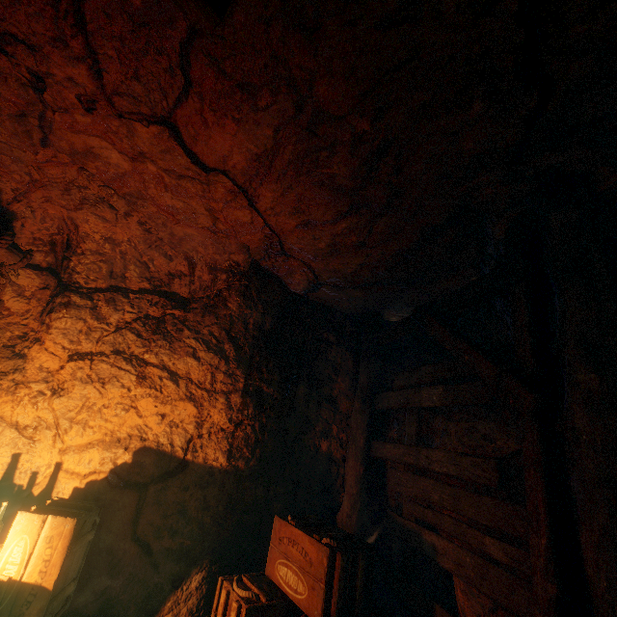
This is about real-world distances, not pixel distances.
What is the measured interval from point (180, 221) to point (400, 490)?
4.39 meters

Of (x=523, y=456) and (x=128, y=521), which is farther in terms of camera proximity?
(x=128, y=521)

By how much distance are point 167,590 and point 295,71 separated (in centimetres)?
524

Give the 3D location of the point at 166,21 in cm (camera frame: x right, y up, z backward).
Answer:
(-89, 179, -193)

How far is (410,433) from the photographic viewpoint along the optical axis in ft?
13.3

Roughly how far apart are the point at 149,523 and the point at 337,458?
2.73m

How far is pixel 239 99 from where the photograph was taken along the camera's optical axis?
7.42 feet

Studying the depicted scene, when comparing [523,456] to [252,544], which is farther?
[252,544]

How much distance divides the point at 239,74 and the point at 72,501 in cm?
484

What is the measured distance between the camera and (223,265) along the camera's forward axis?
4.72 metres

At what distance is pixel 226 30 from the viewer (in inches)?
75.0

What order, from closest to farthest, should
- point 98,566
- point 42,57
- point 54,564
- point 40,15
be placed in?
point 40,15
point 42,57
point 54,564
point 98,566

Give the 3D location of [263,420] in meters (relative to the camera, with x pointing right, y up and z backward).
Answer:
(-0.68, -1.70, -4.66)

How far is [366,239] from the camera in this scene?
360 centimetres

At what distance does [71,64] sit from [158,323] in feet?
10.4

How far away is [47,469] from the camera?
4.12 meters

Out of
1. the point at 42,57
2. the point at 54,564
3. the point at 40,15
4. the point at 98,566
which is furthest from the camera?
the point at 98,566

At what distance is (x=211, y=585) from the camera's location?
3.68 meters

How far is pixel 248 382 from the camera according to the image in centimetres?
475

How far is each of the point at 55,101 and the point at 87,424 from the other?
3.84m

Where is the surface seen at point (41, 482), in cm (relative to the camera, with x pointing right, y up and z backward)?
(-352, -230, -407)

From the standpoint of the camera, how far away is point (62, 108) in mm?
2736

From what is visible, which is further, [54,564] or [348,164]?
[54,564]
